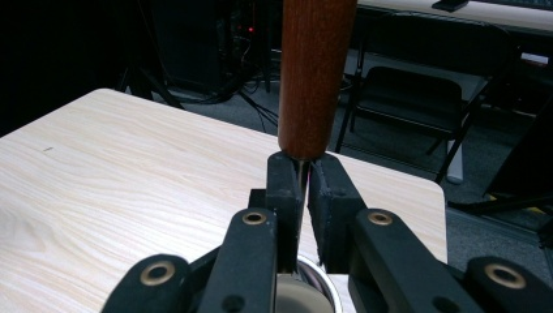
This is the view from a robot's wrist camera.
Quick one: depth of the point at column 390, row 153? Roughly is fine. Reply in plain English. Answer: It's 1505 millimetres away.
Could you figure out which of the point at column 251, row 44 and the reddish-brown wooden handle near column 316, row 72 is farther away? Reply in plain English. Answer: The more distant is the point at column 251, row 44.
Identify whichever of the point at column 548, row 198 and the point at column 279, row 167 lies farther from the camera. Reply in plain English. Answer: The point at column 548, row 198.
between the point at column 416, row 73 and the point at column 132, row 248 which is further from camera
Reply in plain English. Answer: It's the point at column 416, row 73.
